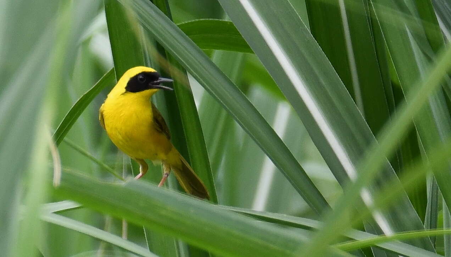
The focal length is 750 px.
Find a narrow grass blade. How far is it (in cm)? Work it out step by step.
Pixel: (95, 233)
Edge pixels: (41, 214), (157, 255)
Size in the image = sqrt((157 - 41)**2 + (255 - 214)**2) = 123 px
Real size ~ 7.7 cm
Depth = focal length * real size / size in the image = 750 * 7.7 / 123 = 47.0 cm
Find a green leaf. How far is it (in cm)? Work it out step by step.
Pixel: (82, 106)
Edge pixels: (53, 139), (113, 69)
Size in the image = sqrt((113 - 53)**2 + (139 - 69)**2) = 92 px
Real size ~ 5.9 cm
Depth = focal length * real size / size in the image = 750 * 5.9 / 92 = 48.1 cm
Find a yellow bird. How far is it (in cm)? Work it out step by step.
Pixel: (145, 127)
Edge pixels: (117, 81), (203, 198)
Size in the image = sqrt((203 - 117)**2 + (198 - 81)**2) = 145 px
Real size ~ 10.8 cm
Depth = focal length * real size / size in the image = 750 * 10.8 / 145 = 55.9 cm
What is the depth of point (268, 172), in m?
0.744
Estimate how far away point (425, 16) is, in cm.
44.3
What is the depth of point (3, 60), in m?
0.248
